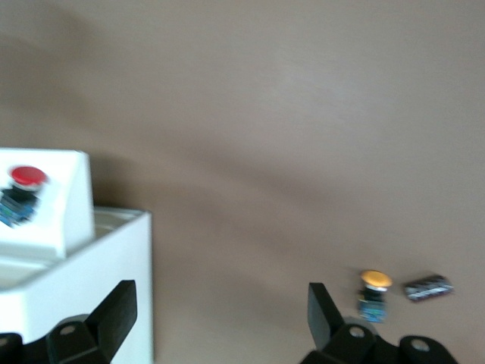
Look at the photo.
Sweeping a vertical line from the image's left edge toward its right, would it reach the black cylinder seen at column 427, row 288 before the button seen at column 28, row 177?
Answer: no
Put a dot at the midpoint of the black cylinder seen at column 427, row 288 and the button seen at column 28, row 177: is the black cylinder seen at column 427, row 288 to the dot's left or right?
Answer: right
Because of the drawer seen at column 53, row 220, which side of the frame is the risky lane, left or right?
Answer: left
